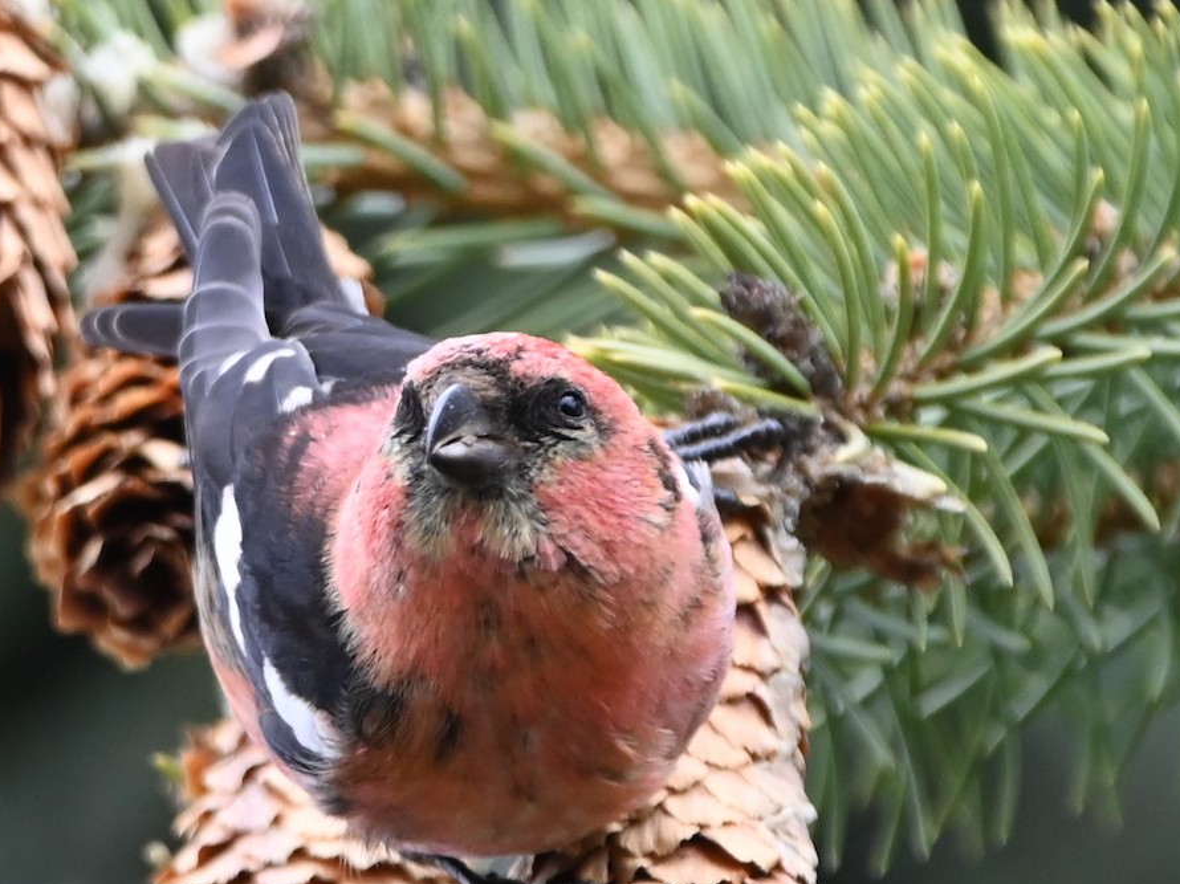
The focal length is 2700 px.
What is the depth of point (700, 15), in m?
0.336
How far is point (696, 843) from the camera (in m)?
0.276
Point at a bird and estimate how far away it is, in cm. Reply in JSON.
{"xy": [432, 546], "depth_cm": 29.7}
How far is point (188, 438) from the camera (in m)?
0.325
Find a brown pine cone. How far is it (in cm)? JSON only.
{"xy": [126, 476], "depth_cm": 31.6}
